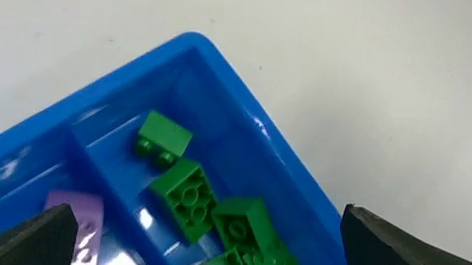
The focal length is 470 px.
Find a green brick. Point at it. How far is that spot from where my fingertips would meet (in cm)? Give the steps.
Where the fingertips would meet: at (206, 216), depth ≈ 14.9 cm
Green brick: at (182, 188), depth ≈ 29.6 cm
Forward = object depth - fingertip depth = 29.6 - 14.9 = 14.7 cm
Right of the fingertips ≈ -2.2 cm
Down from the fingertips ≈ 0.0 cm
Distance = sqrt(forward^2 + right^2 + down^2) = sqrt(14.7^2 + (-2.2)^2 + 0.0^2) = 14.9 cm
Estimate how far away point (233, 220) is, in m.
0.304
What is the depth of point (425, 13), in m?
0.453
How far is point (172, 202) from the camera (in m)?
0.296
